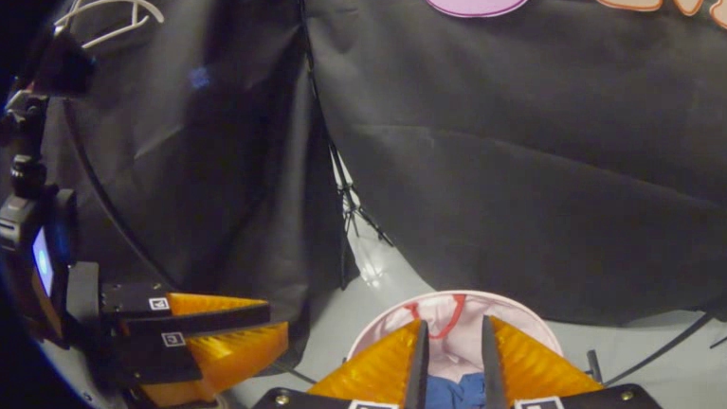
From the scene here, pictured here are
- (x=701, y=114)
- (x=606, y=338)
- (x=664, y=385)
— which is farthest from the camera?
(x=606, y=338)

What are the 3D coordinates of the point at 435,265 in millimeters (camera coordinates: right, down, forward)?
(234, 234, 971)

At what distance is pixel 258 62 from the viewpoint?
2.147ft

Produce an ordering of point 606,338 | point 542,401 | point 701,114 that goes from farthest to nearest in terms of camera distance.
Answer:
point 606,338 > point 701,114 > point 542,401

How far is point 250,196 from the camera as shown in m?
0.828

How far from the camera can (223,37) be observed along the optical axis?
0.552 meters

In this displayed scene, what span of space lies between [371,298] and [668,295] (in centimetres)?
104.1

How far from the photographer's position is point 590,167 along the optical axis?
44.5cm

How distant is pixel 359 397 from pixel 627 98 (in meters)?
0.564

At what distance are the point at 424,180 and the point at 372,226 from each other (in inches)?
18.23

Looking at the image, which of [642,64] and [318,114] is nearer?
[642,64]

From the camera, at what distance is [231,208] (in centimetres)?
79.1

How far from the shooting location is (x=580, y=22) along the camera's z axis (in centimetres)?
30.6

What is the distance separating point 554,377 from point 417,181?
0.717 m

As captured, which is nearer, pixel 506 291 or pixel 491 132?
pixel 491 132

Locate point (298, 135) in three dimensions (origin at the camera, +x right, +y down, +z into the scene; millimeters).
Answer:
(-193, -214, 824)

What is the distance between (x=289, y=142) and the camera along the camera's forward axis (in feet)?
2.729

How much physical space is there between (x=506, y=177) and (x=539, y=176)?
75 mm

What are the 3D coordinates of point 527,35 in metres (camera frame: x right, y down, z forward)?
(0.258, -0.339, 0.388)

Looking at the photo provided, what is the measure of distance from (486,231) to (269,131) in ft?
2.156

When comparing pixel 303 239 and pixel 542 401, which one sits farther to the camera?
pixel 303 239

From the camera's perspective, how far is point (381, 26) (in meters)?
0.574

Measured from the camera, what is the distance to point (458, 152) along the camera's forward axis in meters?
0.631
